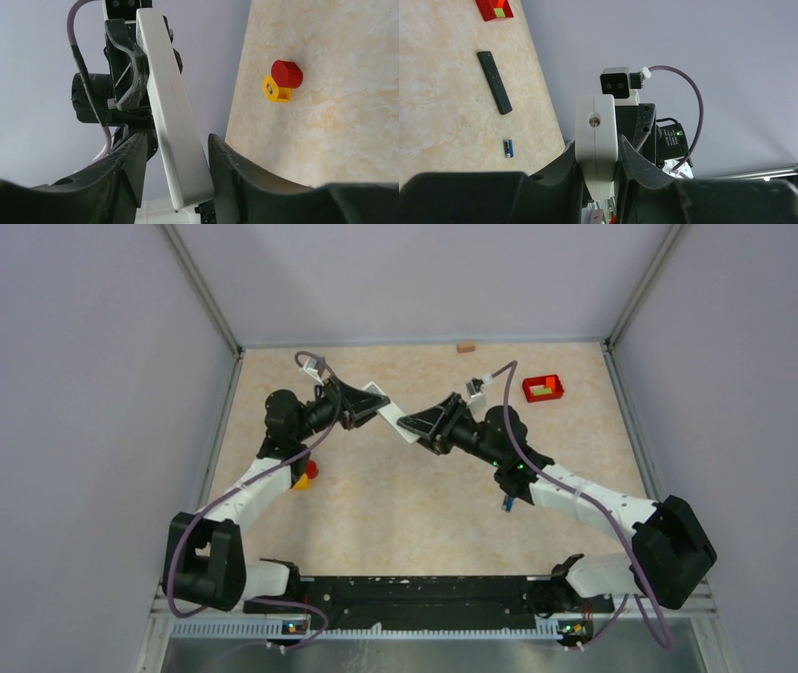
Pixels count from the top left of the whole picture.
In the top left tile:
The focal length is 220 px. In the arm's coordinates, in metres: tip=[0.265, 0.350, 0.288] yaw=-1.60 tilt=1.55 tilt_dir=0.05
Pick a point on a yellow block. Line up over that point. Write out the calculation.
Yellow block: pixel (274, 91)
Where the gripper would land: (176, 137)
Gap right in the image ≈ -0.156 m (measured in the arm's xy plane; from this camera angle, the point appears right of the landing spot)
Gap up in the image ≈ 0.210 m
Image right, in the arm's axes = (cos(yaw), sin(yaw)) = (cos(-1.60), sin(-1.60)) = (-0.029, -1.000)
Image up, in the arm's axes = (-sin(yaw), cos(yaw)) = (1.000, -0.029)
Move = gap right · image right + gap up · image up = -0.156 · (-0.029, -1.000) + 0.210 · (1.000, -0.029) = (0.215, 0.150) m
Goal = tip + move = (0.265, 0.350) + (0.215, 0.150) = (0.480, 0.500) m
Distance to move = √(0.215² + 0.150²) = 0.262 m
Already lined up (within 0.02 m)? 0.262 ≥ 0.02, so no
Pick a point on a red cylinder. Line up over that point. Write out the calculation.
Red cylinder: pixel (287, 73)
Where the gripper would land: (176, 137)
Gap right in the image ≈ -0.111 m (measured in the arm's xy plane; from this camera angle, the point appears right of the landing spot)
Gap up in the image ≈ 0.216 m
Image right, in the arm's axes = (cos(yaw), sin(yaw)) = (cos(-1.60), sin(-1.60)) = (-0.029, -1.000)
Image up, in the arm's axes = (-sin(yaw), cos(yaw)) = (1.000, -0.029)
Move = gap right · image right + gap up · image up = -0.111 · (-0.029, -1.000) + 0.216 · (1.000, -0.029) = (0.219, 0.105) m
Goal = tip + move = (0.265, 0.350) + (0.219, 0.105) = (0.484, 0.455) m
Distance to move = √(0.219² + 0.105²) = 0.243 m
Already lined up (within 0.02 m)? 0.243 ≥ 0.02, so no
